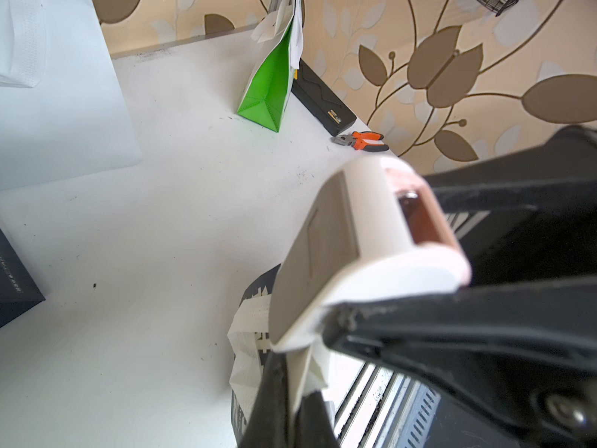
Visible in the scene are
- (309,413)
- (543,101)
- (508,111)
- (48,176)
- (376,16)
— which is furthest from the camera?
(376,16)

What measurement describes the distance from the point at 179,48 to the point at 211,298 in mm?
523

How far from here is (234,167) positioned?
465 millimetres

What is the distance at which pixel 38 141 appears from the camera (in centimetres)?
30.7

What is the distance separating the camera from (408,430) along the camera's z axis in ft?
1.236

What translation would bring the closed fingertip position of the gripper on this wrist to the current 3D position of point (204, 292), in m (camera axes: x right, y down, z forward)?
(-0.134, 0.042, 0.262)

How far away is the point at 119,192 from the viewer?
1.219 feet

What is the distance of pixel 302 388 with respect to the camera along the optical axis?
0.240 ft

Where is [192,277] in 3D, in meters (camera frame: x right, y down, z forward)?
(-0.156, 0.073, 0.360)

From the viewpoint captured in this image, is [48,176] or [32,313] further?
[48,176]

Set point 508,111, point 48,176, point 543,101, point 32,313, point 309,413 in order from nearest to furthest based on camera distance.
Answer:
point 309,413 → point 32,313 → point 48,176 → point 543,101 → point 508,111

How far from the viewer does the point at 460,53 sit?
1.789 ft

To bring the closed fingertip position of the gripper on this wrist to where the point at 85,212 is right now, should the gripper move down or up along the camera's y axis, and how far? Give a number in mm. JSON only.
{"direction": "up", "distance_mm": 65}

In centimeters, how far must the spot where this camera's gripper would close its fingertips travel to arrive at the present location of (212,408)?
28.6

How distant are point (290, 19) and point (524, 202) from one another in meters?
0.426

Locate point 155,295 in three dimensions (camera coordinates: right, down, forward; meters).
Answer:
(-0.196, 0.091, 0.333)

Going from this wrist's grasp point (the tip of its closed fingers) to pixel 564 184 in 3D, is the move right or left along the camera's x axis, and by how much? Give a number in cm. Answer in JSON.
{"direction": "right", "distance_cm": 7.7}

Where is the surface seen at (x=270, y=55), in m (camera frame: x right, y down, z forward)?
(-0.050, -0.270, 0.425)

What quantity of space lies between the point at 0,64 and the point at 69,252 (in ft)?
0.672

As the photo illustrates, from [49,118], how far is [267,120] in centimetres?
34.3

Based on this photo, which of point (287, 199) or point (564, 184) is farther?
point (287, 199)

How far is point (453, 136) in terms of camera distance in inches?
24.86

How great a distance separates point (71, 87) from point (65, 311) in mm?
254

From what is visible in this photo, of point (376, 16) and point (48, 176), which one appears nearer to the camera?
point (48, 176)

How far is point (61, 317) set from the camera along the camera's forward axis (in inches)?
11.34

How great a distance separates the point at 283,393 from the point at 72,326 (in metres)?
0.349

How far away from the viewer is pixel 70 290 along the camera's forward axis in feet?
0.990
